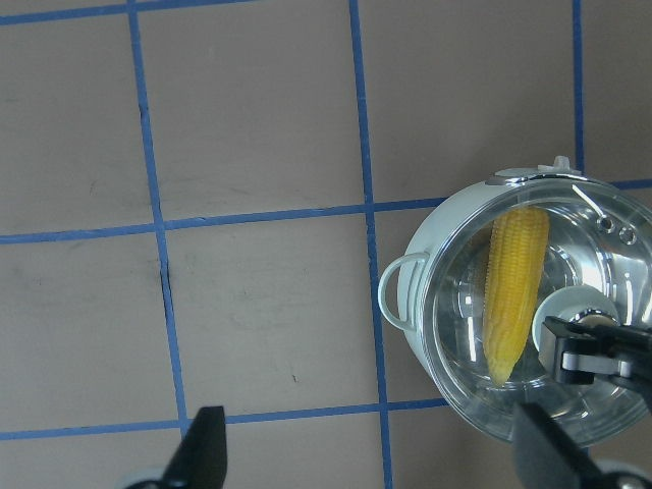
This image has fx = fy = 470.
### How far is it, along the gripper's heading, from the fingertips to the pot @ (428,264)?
approximately 256mm

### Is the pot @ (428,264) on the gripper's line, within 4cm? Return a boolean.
false

